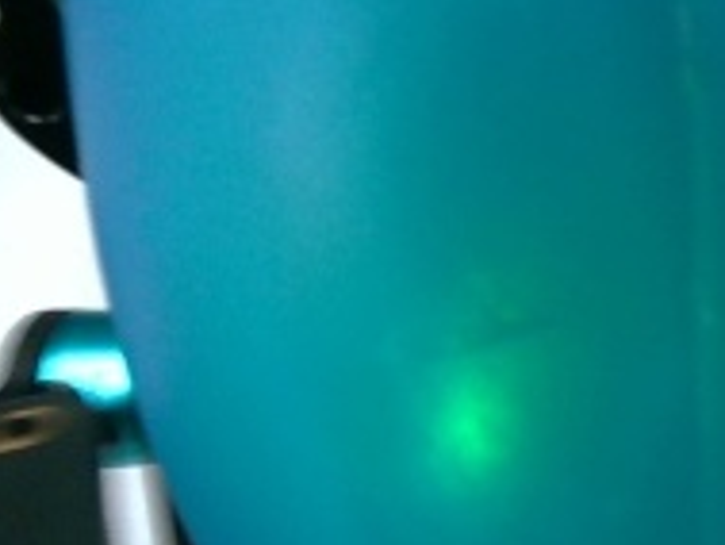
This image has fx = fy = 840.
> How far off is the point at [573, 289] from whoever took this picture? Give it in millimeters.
41
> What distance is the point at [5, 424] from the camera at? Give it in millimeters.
73
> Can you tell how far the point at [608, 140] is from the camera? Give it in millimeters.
38
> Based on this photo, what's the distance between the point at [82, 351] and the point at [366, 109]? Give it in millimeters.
53
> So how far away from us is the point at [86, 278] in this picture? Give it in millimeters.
279
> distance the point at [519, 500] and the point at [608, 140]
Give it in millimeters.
19
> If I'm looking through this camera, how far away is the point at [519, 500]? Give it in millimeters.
44
